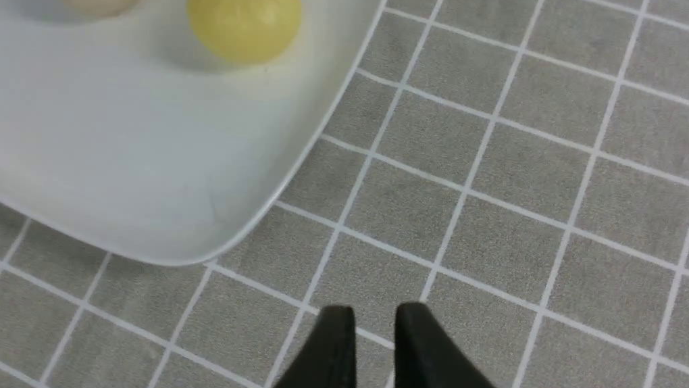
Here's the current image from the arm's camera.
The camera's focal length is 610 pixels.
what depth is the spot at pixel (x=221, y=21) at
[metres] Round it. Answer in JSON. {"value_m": 0.29}
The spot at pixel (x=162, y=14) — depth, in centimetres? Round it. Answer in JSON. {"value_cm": 33}
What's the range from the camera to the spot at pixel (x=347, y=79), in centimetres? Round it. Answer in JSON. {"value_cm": 29}
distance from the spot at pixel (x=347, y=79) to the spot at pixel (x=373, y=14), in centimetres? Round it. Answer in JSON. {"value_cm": 4}
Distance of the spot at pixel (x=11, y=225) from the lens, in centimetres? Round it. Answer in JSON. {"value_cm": 31}
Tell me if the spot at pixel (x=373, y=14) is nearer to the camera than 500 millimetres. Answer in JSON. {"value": true}
